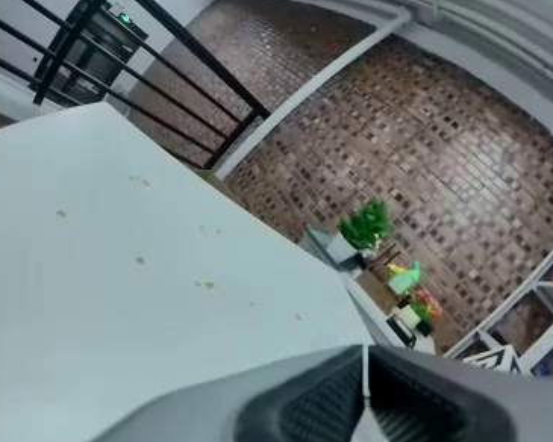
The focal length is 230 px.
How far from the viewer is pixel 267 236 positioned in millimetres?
581

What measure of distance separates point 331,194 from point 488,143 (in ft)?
3.712

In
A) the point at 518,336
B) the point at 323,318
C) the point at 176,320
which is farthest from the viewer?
the point at 518,336

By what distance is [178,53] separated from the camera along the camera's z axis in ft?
13.392

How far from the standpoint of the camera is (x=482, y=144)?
3.319 feet

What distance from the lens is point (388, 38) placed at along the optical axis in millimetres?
1579

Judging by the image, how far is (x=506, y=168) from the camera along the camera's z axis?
89.6 centimetres

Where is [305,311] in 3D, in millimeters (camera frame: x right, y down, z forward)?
(50, 178, 431)

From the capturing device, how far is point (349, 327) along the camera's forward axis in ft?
1.602

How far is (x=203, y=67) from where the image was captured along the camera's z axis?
10.516ft

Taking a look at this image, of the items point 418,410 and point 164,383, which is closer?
point 418,410

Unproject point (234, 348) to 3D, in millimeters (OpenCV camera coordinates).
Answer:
(-57, 149, 258)

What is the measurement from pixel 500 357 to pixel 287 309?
0.330 m

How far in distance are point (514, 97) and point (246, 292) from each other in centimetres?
199.2

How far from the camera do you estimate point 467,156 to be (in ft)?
3.477

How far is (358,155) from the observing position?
1490 millimetres

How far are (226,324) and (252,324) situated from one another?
4.4cm

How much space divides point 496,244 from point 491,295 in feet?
0.995

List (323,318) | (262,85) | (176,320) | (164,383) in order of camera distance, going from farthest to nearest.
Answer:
(262,85), (323,318), (176,320), (164,383)

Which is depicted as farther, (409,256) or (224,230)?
(409,256)

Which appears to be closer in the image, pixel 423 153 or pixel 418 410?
pixel 418 410

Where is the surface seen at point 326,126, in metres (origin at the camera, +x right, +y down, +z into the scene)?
(0.358, -0.747, 1.693)

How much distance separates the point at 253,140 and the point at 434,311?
1.763m
